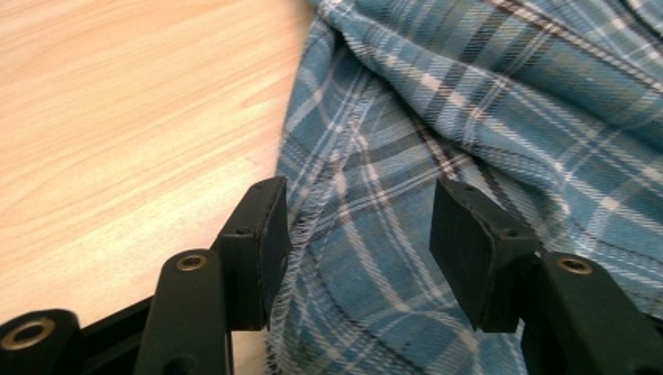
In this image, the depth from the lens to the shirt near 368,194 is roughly 0.12 m.
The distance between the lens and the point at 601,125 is 0.11 m.
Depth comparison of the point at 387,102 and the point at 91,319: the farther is the point at 387,102.
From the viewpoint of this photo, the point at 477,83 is 0.12 m away.
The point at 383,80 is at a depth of 0.13 m.
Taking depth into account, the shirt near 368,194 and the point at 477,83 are 0.05 m apart.
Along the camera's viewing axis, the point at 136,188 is 0.12 m out.
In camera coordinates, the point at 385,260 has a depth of 0.11 m.
